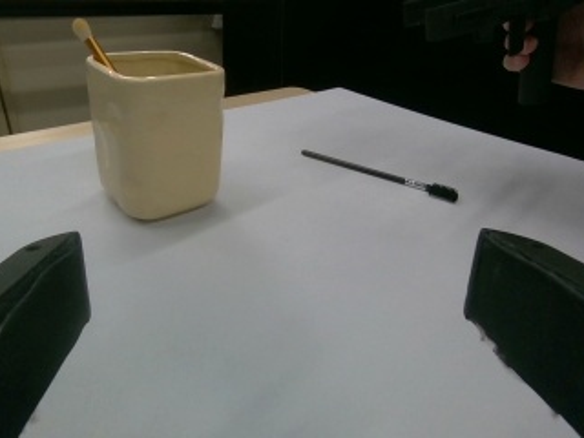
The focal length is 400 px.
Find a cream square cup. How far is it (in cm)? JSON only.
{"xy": [156, 99], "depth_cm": 25.2}
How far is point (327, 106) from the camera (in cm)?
60.1
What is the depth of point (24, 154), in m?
0.394
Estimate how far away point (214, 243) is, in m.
0.292
